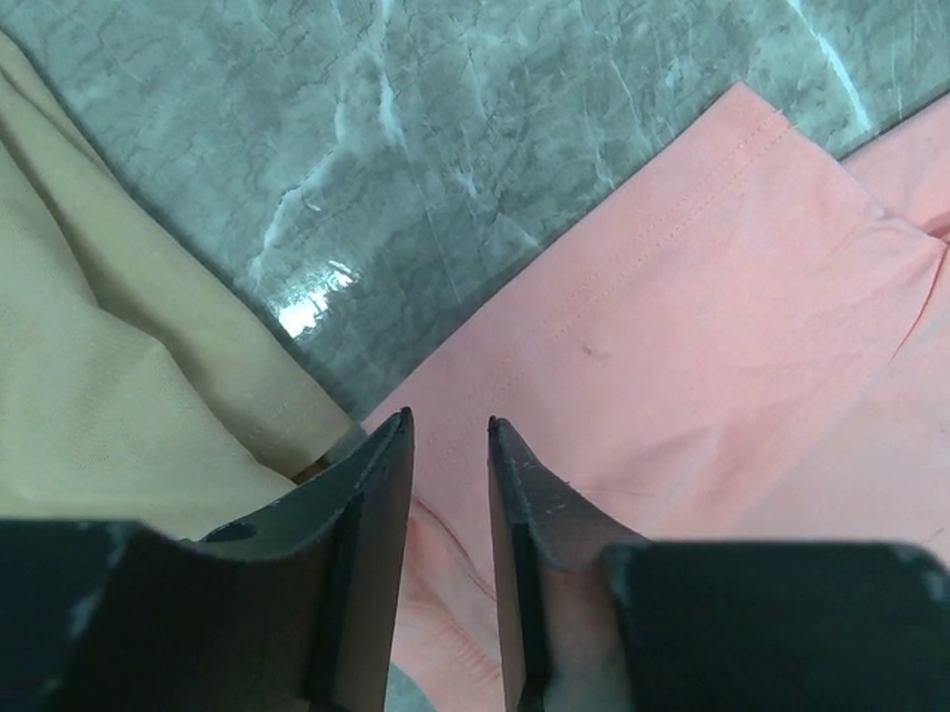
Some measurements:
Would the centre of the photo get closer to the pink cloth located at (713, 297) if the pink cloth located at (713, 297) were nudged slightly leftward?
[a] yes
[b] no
[a] yes
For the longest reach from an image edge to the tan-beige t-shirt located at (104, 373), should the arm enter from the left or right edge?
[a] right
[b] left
[a] right
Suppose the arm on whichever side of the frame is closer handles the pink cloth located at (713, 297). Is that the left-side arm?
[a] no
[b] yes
[a] no
